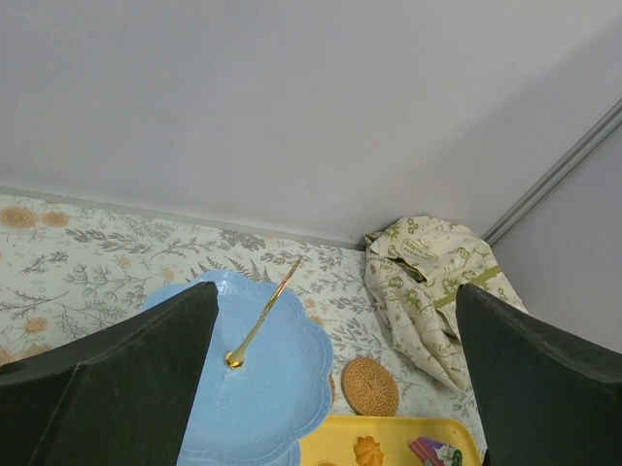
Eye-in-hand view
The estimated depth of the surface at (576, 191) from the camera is 84.2 cm.
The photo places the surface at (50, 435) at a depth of 6.8 cm.
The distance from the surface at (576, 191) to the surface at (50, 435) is 99.1 cm.
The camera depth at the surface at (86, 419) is 7.6 cm.
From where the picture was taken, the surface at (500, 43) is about 61.4 cm away.
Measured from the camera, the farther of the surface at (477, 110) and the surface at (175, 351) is the surface at (477, 110).
